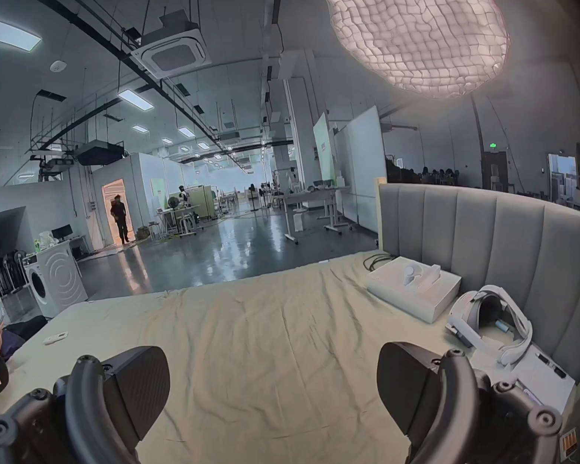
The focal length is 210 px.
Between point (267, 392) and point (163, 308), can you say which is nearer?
point (267, 392)

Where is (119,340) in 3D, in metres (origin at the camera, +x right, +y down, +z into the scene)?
(-0.603, 0.379, 0.520)

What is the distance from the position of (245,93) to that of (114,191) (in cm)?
564.0

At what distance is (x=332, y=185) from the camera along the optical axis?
380.2cm

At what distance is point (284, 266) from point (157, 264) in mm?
2440

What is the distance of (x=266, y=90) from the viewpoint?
6070 mm

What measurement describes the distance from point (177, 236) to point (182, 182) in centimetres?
227.8

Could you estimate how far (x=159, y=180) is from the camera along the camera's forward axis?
6.310 metres

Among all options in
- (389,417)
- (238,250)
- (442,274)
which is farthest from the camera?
(238,250)

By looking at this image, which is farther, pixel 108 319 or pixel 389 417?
pixel 108 319

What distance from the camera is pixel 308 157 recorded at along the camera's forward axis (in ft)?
19.153

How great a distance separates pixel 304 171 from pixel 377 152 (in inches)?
137.18

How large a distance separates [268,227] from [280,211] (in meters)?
1.656

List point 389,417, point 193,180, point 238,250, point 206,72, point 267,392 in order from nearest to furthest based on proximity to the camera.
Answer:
point 389,417
point 267,392
point 238,250
point 206,72
point 193,180

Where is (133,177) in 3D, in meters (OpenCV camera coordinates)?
(-5.088, -1.927, 5.591)

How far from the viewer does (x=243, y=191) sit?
6970 mm

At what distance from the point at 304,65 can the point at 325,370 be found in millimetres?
7372

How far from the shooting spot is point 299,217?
3988mm

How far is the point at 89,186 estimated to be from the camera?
5025 millimetres

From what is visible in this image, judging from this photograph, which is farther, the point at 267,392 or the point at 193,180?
the point at 193,180

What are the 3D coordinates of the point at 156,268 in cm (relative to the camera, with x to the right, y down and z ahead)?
(-222.1, 58.0, 303.9)

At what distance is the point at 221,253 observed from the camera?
3.328m

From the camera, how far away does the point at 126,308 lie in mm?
766
